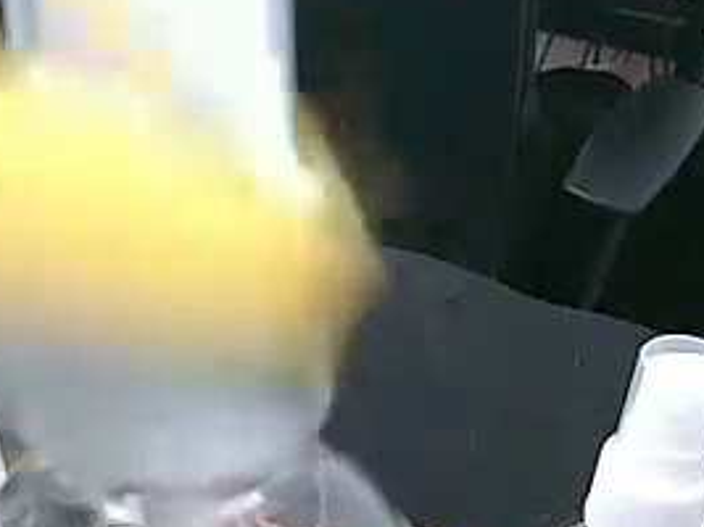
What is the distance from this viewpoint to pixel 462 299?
551mm

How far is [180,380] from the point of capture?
0.09 m

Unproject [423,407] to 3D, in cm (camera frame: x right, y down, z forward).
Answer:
(2.9, 5.8, 48.6)

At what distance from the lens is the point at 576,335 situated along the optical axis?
21.02 inches

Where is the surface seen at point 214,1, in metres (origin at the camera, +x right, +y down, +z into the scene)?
(-0.009, -0.018, 0.084)

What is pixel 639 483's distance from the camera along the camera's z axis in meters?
0.25

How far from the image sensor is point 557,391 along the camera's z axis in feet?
1.64

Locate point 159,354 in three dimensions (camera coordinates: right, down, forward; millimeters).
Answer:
(-14, 7, 87)

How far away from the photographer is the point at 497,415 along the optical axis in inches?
19.09

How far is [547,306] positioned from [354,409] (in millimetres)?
118

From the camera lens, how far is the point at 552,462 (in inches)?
18.24

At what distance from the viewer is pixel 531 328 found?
1.762ft

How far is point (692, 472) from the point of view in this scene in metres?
0.25
